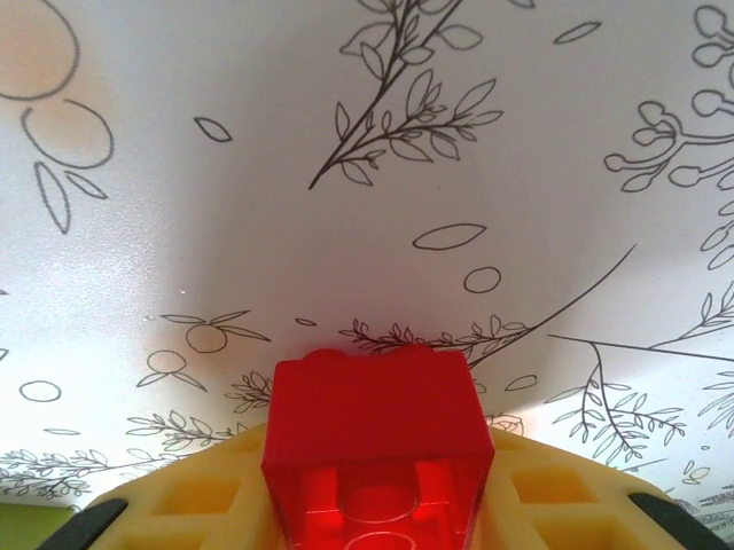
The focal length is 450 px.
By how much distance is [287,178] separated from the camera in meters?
0.061

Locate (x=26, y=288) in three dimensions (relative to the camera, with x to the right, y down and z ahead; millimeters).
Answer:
(-51, 2, 66)

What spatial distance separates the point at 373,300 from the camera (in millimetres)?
76

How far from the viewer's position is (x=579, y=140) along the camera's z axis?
64mm

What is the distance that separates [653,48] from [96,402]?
104mm

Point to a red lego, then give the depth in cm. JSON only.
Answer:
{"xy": [372, 424], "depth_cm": 6.8}

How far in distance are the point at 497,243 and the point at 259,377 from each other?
0.049 meters

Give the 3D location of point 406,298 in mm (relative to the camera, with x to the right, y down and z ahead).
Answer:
(6, 4, 76)

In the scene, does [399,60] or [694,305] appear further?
[694,305]

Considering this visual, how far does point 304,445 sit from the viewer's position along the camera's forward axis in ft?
0.216

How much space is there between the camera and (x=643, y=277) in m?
0.080

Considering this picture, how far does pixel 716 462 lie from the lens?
0.124m

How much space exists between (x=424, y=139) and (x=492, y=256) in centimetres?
2.4

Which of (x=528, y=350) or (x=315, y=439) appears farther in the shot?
(x=528, y=350)

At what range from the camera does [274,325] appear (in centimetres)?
7.6

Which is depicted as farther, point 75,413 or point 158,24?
point 75,413

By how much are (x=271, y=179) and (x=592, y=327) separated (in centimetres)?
6.6

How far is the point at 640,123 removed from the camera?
63mm
